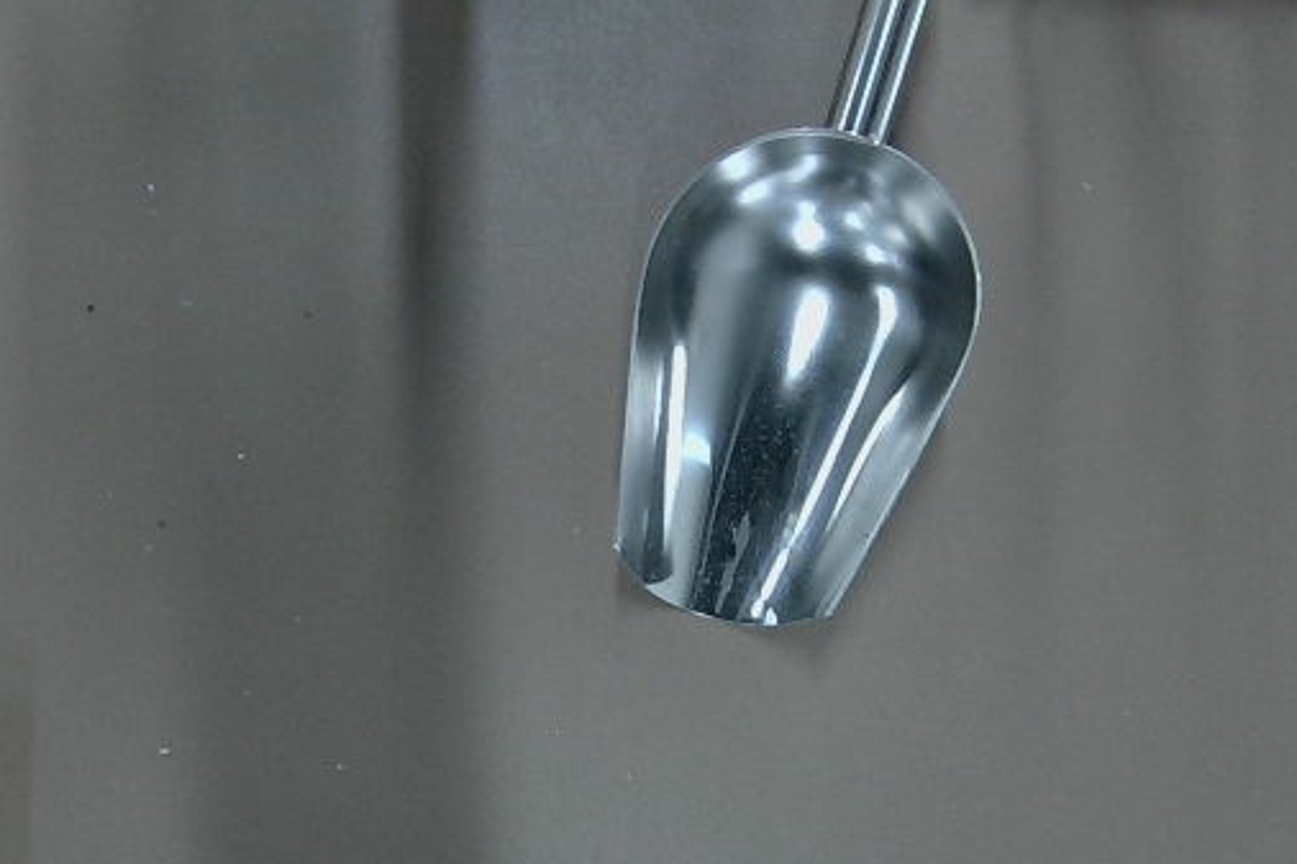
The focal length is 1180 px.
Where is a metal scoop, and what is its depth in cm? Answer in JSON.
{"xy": [808, 280], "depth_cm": 35.2}
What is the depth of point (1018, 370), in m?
0.380
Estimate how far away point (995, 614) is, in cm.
37.8
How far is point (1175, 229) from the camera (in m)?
0.382
